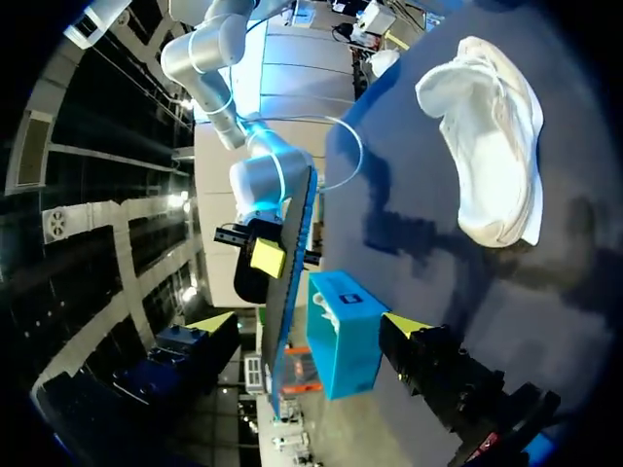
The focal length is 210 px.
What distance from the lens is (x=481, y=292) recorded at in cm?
21.5

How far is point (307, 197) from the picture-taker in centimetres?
12.2

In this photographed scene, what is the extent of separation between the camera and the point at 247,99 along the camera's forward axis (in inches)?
59.84

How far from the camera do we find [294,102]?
1.878m

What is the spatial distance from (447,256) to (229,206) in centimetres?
224.9

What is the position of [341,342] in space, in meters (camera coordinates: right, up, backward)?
(0.073, -0.245, -0.435)

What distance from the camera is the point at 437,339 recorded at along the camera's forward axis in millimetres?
66

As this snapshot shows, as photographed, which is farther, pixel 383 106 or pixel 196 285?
pixel 196 285

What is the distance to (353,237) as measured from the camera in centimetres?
69.9

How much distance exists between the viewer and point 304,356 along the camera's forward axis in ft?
9.276

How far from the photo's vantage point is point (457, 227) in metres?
0.273

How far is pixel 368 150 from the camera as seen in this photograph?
1.859 ft

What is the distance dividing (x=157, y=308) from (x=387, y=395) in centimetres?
711.9

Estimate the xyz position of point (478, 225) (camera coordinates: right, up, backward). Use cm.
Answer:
(14.7, 1.1, -13.5)

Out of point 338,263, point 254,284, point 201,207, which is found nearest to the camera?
point 254,284

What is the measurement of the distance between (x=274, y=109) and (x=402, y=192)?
2.003m

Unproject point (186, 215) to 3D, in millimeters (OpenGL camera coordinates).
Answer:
(-4472, 828, -6473)

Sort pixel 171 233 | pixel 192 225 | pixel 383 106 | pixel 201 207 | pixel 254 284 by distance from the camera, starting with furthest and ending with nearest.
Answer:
pixel 192 225, pixel 171 233, pixel 201 207, pixel 383 106, pixel 254 284

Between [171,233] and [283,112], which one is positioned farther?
[171,233]

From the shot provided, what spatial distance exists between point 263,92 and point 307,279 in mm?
2373

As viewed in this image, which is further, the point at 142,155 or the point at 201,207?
the point at 142,155

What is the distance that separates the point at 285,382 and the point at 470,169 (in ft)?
10.543

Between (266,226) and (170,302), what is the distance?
777.2cm
